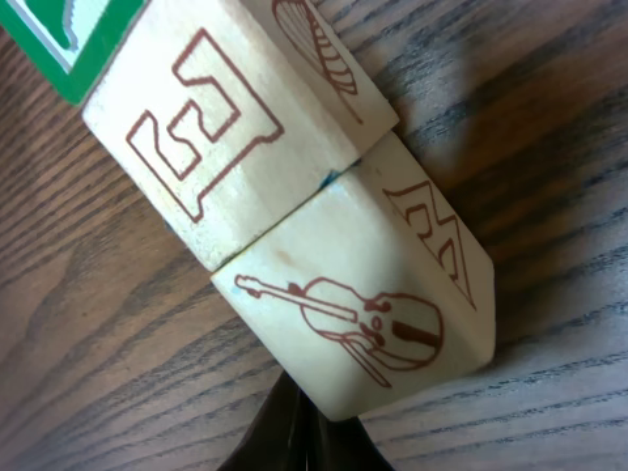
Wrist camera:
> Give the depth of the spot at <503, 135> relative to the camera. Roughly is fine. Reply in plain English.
The distance from the camera to the spot at <503, 135> is 0.07m.
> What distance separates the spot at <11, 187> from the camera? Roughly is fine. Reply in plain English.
By my estimate, the spot at <11, 187> is 0.12m from the camera.
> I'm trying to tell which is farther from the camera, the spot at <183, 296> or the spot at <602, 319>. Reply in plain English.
From the camera's viewpoint, the farther of the spot at <183, 296> and the spot at <602, 319> is the spot at <183, 296>.
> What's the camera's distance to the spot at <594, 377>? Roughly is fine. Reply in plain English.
Seen from the camera, the spot at <594, 377> lies at a depth of 0.08m.
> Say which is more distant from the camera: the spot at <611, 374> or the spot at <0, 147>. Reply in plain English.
Comparing the spot at <611, 374> with the spot at <0, 147>, the object at greater depth is the spot at <0, 147>.
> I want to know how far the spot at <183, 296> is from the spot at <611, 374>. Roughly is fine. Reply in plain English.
The vector from the spot at <183, 296> to the spot at <611, 374> has a length of 0.10m.
